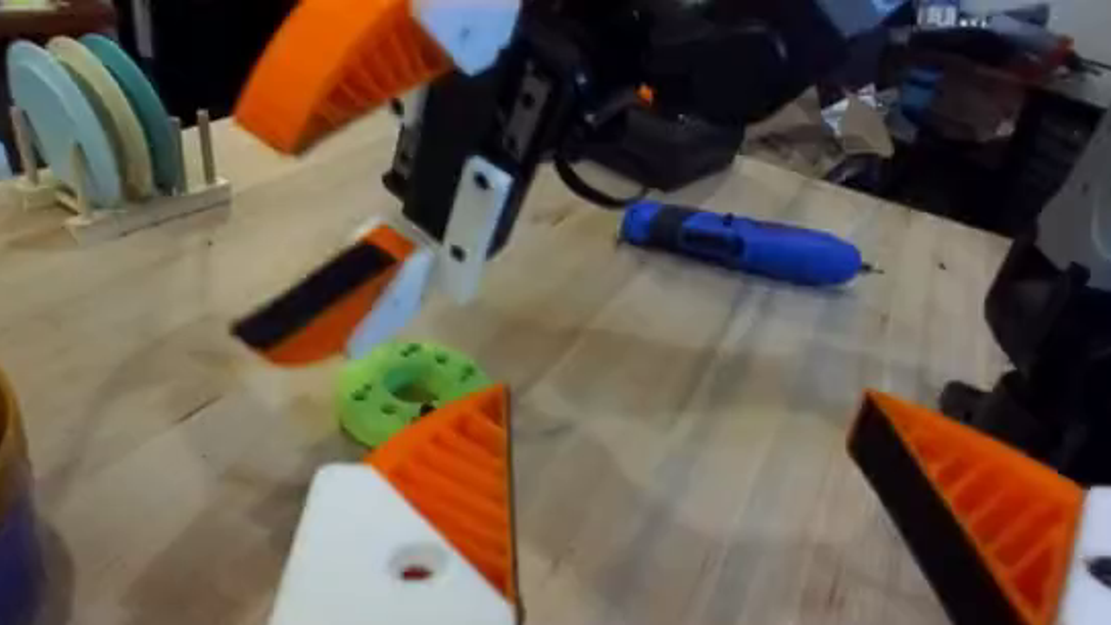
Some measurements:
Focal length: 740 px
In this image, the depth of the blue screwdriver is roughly twenty-five inches.
